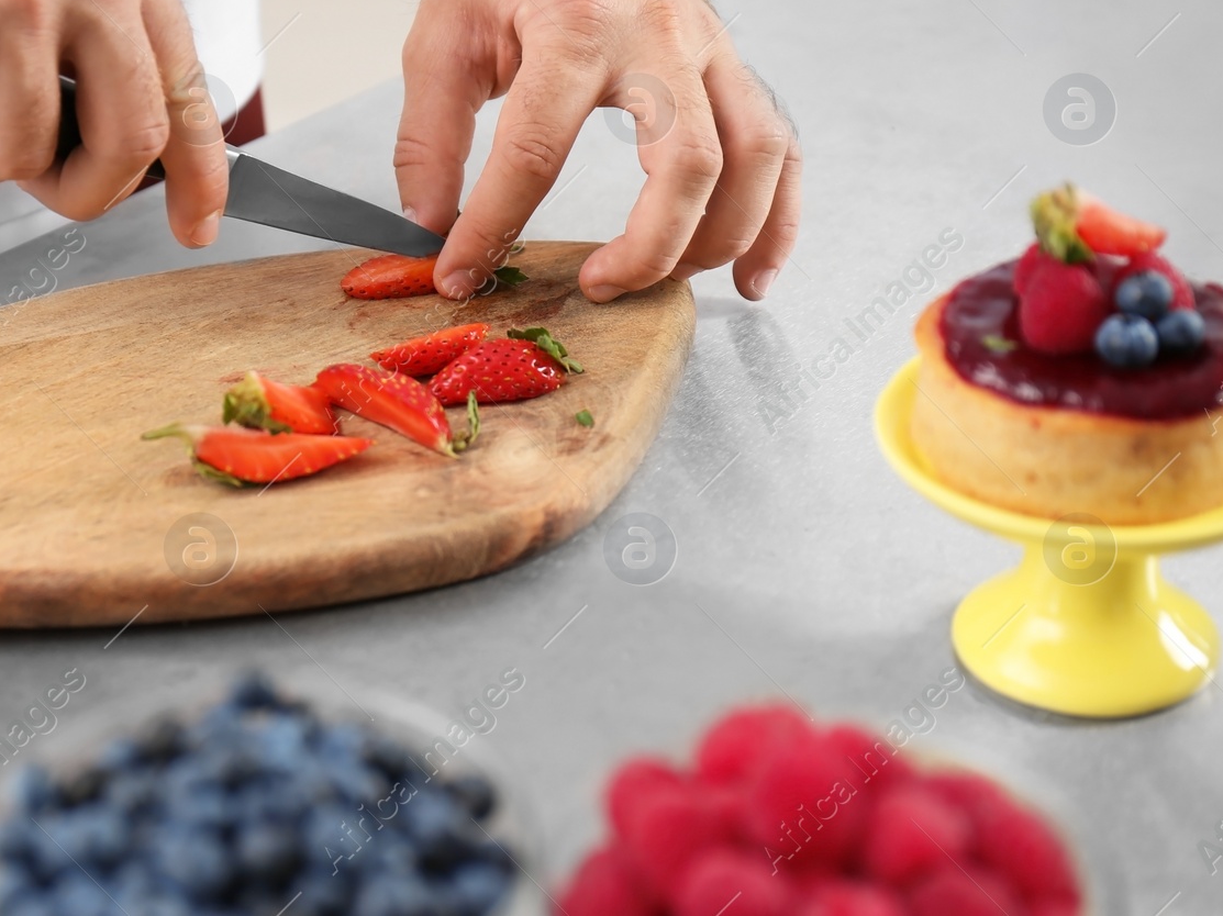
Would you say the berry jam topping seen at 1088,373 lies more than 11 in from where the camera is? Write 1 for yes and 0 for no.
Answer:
1
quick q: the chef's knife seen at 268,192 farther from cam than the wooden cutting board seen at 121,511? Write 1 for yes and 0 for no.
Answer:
1
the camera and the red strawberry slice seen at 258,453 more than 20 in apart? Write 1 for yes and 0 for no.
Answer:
1
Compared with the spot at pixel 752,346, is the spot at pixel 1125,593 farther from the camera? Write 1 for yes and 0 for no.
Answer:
0
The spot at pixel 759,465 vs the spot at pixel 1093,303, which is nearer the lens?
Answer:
spot at pixel 1093,303
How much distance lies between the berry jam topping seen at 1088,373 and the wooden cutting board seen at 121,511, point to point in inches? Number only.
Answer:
11
